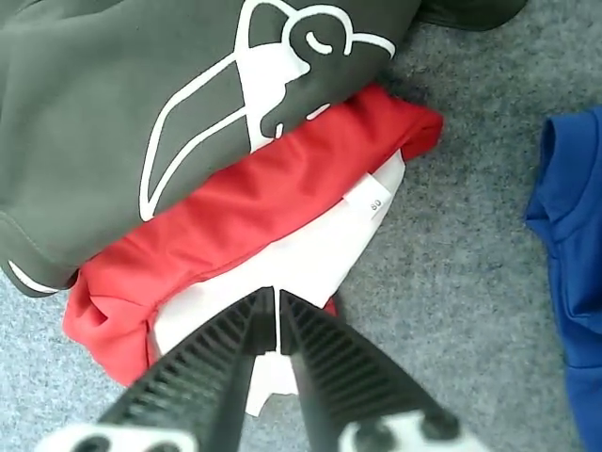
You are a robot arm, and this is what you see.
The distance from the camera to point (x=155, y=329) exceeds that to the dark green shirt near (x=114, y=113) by 1.2 inches.
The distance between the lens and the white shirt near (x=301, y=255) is 7.6 inches.
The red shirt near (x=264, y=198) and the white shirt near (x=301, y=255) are 1.2 inches apart.
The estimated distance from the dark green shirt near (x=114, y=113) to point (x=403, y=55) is 5.6 inches.
